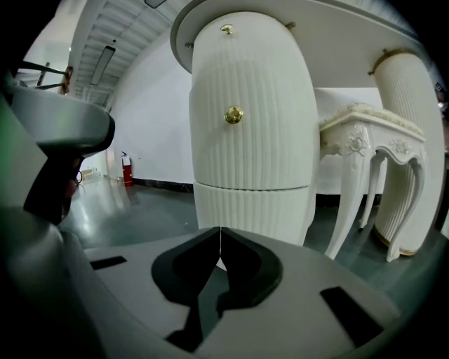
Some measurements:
Input: Find the distance between the knob and the camera. Give it in centimeters. A rough figure will do.
Output: 13
Input: For a 4cm opening, is the knob narrow enough? Return a boolean.
Output: True
